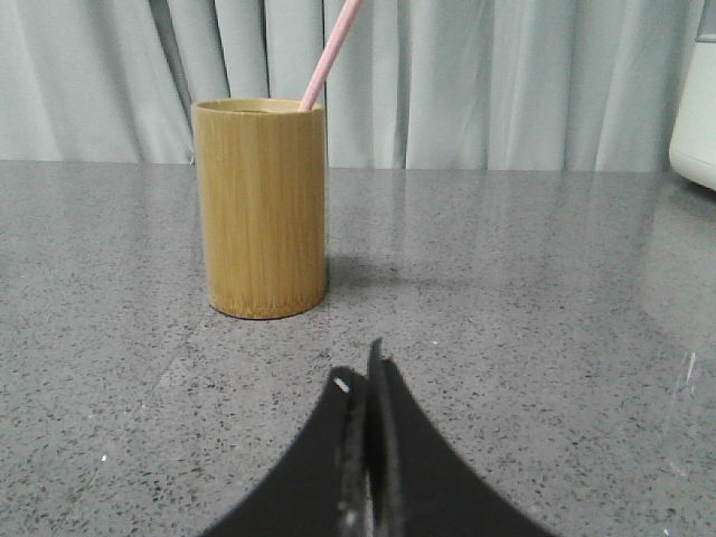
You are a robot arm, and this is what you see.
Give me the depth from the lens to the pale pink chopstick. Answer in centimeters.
31.7
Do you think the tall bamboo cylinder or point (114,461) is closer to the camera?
point (114,461)
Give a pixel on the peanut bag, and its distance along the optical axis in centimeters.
No peanut bag in this image
